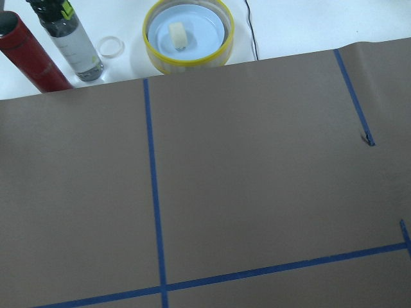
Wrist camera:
<question>Depth check: which is nearer the camera, the yellow-rimmed dish at pixel [187, 35] or the red can at pixel [33, 54]? Answer in a sentence.</question>
<answer>I'd say the red can.</answer>
<question>What depth would a depth sensor at the camera report for the bottle at pixel [67, 39]? Answer in a sentence.</question>
<answer>It's about 21.7 in away.</answer>
<question>Between the surface at [64, 79] and the surface at [117, 291], which is further from where the shot was taken? Answer in a sentence.</question>
<answer>The farther one is the surface at [64, 79].</answer>
<question>Find the distance between the surface at [64, 79] and the bottle at pixel [67, 39]. Tell me briefly.</question>
<answer>Somewhere around 3.6 in.</answer>
